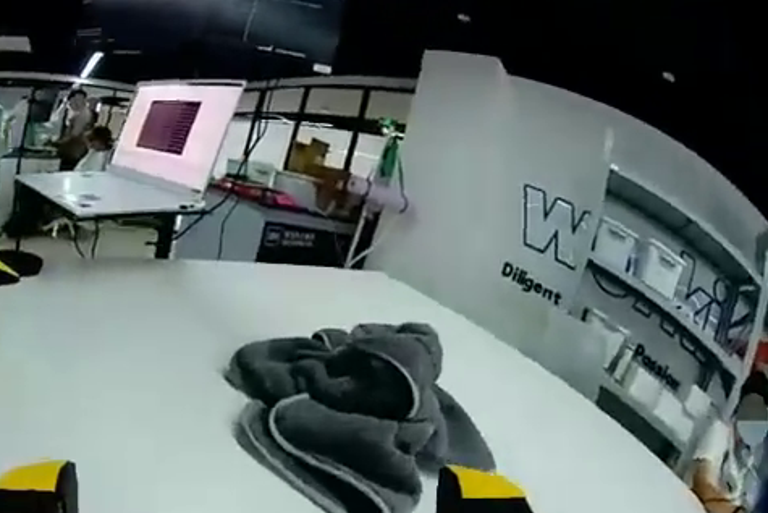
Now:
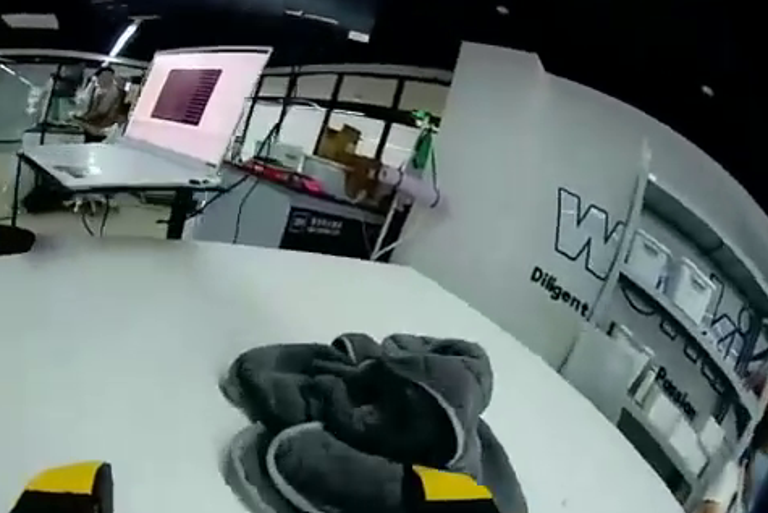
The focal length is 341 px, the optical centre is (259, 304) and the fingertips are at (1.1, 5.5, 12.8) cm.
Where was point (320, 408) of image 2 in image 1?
[306, 383]
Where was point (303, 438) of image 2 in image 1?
[295, 406]
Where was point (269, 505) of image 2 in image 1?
[274, 457]
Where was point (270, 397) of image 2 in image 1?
[266, 380]
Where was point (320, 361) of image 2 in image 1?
[303, 350]
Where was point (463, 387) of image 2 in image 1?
[415, 355]
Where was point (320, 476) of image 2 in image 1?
[310, 432]
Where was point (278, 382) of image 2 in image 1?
[271, 369]
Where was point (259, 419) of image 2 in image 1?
[258, 397]
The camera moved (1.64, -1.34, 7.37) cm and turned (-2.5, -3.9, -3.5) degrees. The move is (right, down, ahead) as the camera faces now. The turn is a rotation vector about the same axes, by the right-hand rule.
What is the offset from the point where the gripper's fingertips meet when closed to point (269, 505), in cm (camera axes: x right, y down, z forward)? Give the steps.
Match in image 1: (274, 457)
Lens distortion: too large to triangulate
Depth by eye ≈ 19.7 cm
Right of the camera ≈ 0.7 cm
Down from the camera ≈ 13.3 cm
Offset = (right, down, depth) - fingertips = (0.7, 13.3, 19.7) - (1.1, 5.5, 12.8) = (-0.4, 7.8, 6.9) cm
Would closing now pinch that exact spot? no
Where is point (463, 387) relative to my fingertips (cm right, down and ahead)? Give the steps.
Match in image 1: (415, 355)
Lens distortion: too large to triangulate
Depth by eye ≈ 19.2 cm
Right of the camera ≈ 13.5 cm
Down from the camera ≈ 5.5 cm
Offset = (right, down, depth) - fingertips = (13.5, 5.5, 19.2) - (1.1, 5.5, 12.8) = (12.4, 0.0, 6.4) cm
Would closing now pinch that exact spot? no
